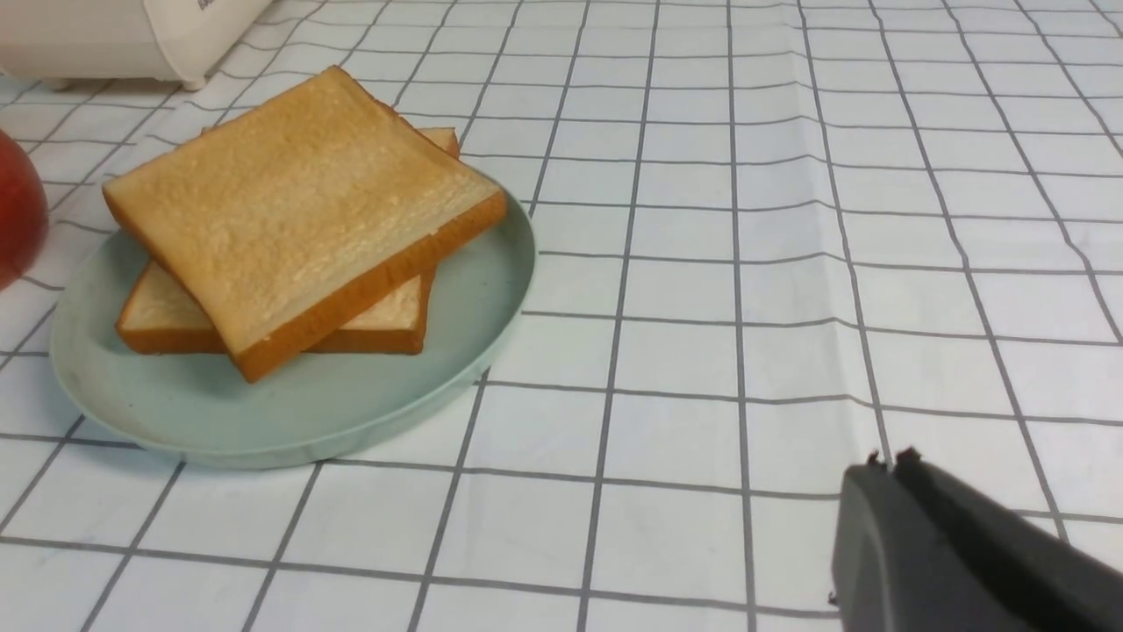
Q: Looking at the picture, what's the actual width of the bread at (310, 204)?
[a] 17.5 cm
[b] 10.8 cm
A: [b]
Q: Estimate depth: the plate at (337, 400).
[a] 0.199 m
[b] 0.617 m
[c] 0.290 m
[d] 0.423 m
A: [c]
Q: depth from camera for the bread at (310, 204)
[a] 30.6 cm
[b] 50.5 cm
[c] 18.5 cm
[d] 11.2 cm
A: [a]
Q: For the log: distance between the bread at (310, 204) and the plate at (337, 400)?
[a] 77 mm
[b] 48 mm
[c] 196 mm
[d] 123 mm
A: [a]
